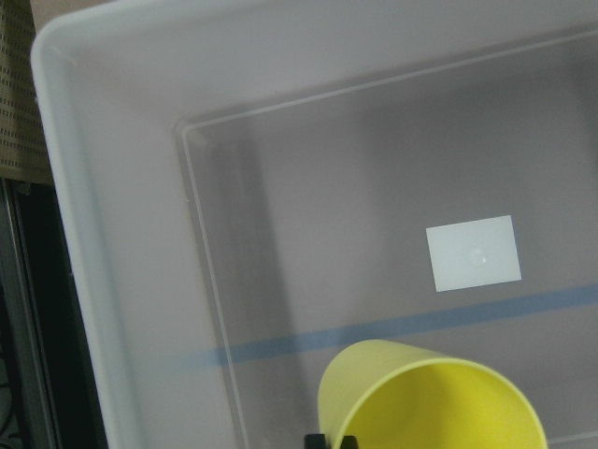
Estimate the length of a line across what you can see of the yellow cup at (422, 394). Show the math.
Real span ≈ 9.5 cm
Endpoints: (319, 394), (522, 394)
Span in pixels = 522 − 319 = 203 px
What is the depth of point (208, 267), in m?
0.246
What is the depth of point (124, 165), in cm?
20.2
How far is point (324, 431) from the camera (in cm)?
18.8
